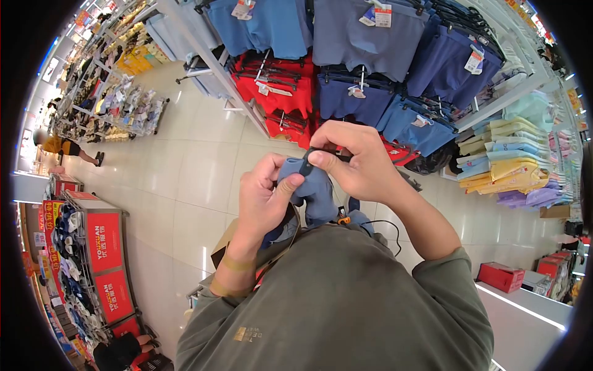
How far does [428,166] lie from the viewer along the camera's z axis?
129.7 cm

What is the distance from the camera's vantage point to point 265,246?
0.677 m

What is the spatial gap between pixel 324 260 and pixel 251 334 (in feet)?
0.559

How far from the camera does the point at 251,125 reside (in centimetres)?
151.6

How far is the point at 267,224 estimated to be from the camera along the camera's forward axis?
246 millimetres

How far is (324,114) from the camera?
3.066ft

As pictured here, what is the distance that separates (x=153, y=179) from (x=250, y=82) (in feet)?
5.949

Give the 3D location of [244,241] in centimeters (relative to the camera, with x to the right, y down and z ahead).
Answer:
(-8.9, 7.4, 25.4)

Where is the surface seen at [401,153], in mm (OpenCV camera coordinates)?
(591, -229, 1060)

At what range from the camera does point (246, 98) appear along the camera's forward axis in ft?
2.776

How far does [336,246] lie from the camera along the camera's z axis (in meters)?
0.343

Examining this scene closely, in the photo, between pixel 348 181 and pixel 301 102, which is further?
pixel 301 102

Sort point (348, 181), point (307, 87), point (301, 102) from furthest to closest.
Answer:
1. point (301, 102)
2. point (307, 87)
3. point (348, 181)

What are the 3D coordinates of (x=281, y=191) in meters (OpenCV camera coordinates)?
(-0.033, 0.002, 0.249)

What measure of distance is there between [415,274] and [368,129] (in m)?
0.262

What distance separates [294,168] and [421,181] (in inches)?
61.95

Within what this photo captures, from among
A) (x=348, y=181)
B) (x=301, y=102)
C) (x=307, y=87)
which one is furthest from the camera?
(x=301, y=102)

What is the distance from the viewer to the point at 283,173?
9.54 inches

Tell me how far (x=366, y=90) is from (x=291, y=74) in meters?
0.307

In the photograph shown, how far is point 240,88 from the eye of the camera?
0.748 m

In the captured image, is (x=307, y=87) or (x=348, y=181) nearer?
(x=348, y=181)

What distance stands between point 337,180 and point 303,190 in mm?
66
